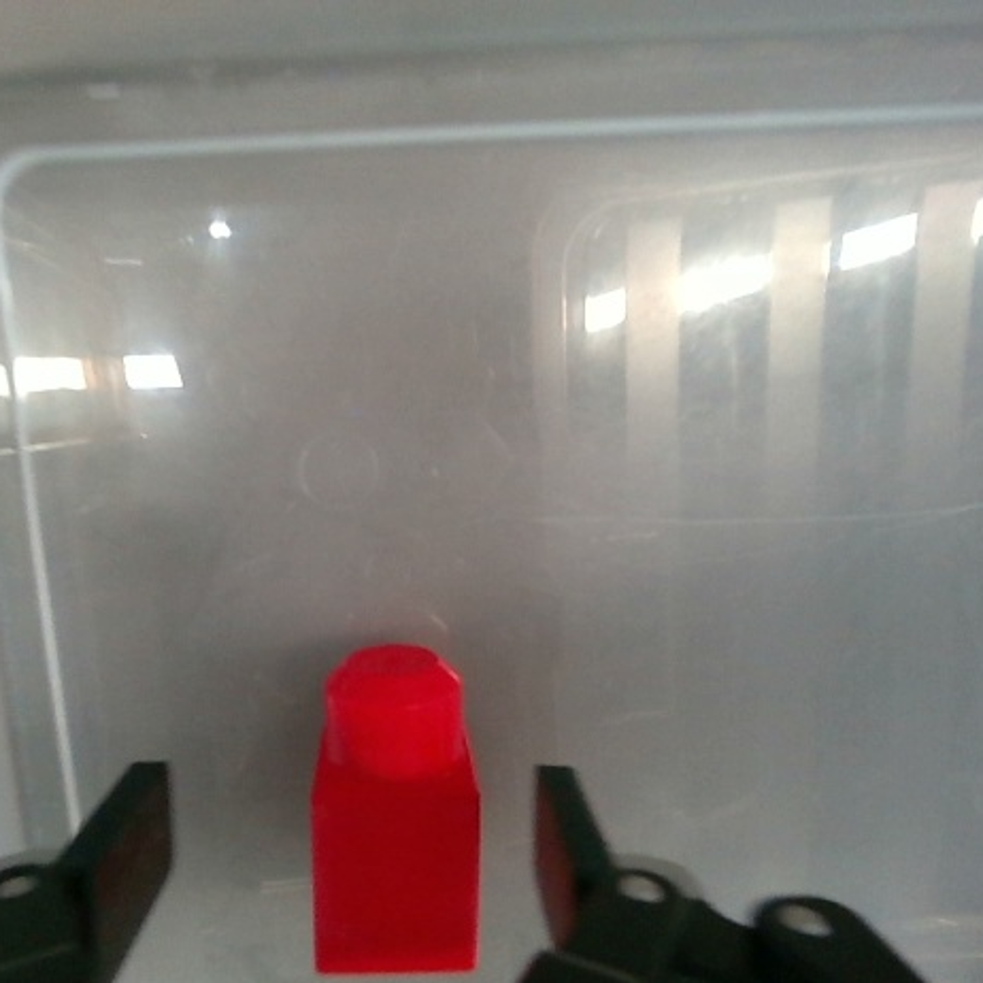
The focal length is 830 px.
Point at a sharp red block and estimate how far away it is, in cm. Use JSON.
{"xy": [394, 841], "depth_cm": 14.9}
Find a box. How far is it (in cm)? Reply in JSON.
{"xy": [15, 426], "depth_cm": 17.3}
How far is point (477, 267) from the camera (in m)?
0.168
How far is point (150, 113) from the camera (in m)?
0.162
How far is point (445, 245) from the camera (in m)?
0.167
